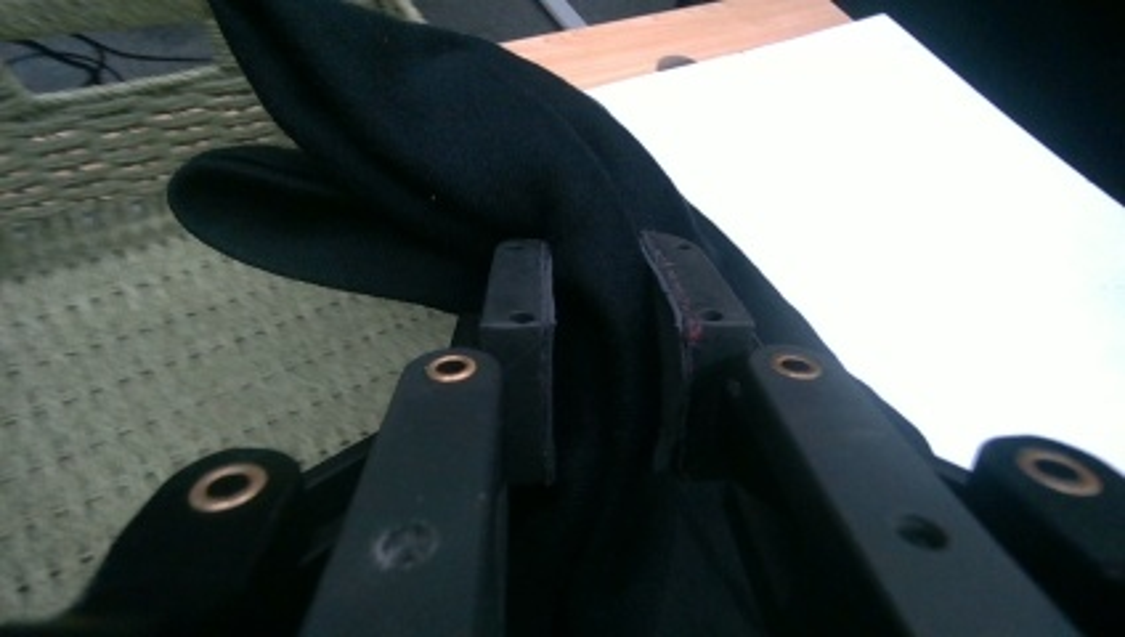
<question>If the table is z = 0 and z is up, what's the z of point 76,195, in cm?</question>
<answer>1.7 cm</answer>
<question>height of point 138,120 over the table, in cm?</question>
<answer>5.1 cm</answer>
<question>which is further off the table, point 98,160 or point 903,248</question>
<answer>point 98,160</answer>
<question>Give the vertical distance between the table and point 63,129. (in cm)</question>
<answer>5.3 cm</answer>
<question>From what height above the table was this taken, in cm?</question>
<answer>28.1 cm</answer>
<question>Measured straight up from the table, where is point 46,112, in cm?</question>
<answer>6.4 cm</answer>
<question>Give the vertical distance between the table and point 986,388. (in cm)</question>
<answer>0.0 cm</answer>
